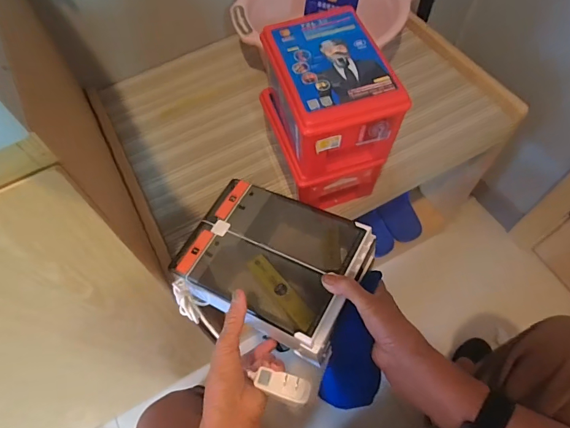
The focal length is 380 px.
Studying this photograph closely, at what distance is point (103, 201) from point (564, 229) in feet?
3.433

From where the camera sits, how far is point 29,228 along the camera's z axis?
0.302m

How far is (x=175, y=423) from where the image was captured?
1.558 feet

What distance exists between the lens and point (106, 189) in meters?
0.618

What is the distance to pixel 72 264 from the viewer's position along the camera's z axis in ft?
1.178

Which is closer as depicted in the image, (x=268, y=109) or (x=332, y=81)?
(x=332, y=81)

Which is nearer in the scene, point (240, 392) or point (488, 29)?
point (240, 392)

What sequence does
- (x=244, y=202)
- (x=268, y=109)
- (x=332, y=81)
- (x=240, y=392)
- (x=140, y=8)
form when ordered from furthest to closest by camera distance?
(x=140, y=8)
(x=268, y=109)
(x=244, y=202)
(x=332, y=81)
(x=240, y=392)

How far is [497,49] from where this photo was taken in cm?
91.5

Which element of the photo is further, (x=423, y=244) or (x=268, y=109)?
(x=423, y=244)

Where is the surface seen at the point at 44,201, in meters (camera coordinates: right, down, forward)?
(-0.188, -0.009, 0.289)

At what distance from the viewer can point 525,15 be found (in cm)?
84.9

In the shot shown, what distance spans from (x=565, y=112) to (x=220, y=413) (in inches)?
37.00

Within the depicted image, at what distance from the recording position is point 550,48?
84.4 centimetres

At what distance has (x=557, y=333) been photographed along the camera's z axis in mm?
516

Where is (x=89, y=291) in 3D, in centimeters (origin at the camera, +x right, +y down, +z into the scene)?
(-21.8, 8.7, 41.0)

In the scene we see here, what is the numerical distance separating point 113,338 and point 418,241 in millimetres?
822

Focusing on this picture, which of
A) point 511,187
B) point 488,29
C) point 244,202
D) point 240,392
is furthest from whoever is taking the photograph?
point 511,187

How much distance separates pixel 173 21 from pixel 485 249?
93.7 cm

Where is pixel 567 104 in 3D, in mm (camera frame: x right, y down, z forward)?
(607, -234, 859)

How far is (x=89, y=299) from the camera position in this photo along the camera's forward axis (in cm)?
42.3

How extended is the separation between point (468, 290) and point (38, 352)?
3.178ft

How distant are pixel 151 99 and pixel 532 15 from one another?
32.06 inches
